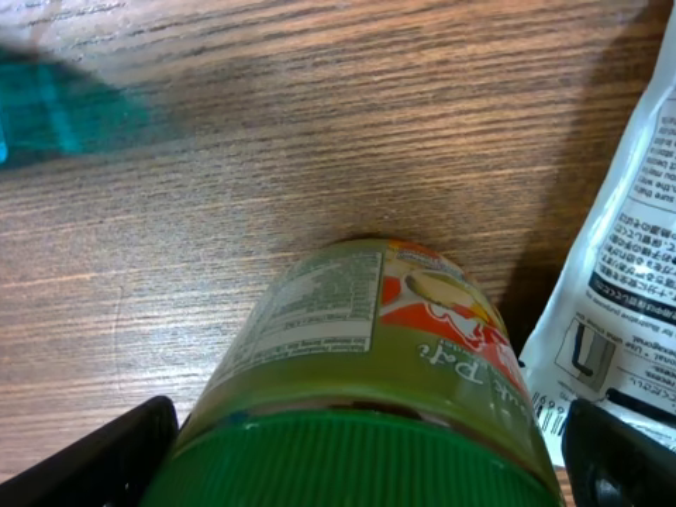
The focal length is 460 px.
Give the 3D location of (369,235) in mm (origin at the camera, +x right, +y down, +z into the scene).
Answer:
(8, -4, 114)

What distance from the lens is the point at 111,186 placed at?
119 mm

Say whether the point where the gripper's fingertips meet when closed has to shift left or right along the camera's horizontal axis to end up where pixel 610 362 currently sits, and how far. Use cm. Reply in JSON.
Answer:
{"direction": "right", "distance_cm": 4.8}

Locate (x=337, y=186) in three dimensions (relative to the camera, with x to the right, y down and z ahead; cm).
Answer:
(0.0, -1.6, 11.0)

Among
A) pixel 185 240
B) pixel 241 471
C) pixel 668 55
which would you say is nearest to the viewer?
pixel 241 471

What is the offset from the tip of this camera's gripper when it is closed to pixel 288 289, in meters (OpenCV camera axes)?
(-0.017, -0.027, 0.007)

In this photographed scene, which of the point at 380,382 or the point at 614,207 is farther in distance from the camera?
the point at 614,207

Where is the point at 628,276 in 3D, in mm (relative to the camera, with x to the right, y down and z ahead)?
(57, 5, 85)

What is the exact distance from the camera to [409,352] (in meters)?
0.072

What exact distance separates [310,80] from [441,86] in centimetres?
2.9

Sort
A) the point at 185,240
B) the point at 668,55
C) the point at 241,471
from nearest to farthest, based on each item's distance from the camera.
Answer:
the point at 241,471 < the point at 668,55 < the point at 185,240

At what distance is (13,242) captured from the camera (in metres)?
0.130

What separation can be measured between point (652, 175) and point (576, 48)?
0.100ft

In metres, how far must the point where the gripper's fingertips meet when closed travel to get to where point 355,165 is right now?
0.057

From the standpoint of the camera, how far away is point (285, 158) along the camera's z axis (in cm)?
10.9

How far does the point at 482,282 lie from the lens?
0.114m

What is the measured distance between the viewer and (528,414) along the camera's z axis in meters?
0.075

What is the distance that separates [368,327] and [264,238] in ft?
0.165

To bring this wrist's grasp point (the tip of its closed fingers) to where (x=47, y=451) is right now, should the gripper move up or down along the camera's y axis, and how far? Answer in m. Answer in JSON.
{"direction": "down", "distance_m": 0.033}

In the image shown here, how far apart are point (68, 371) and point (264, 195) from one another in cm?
8.9

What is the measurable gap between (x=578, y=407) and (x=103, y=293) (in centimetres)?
12.3

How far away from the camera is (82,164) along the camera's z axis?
0.386 feet

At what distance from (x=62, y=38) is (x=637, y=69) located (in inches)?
4.93

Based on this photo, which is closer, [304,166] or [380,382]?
[380,382]

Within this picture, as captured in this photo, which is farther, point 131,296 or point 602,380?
point 131,296

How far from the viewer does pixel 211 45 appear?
102mm

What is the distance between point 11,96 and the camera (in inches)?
4.46
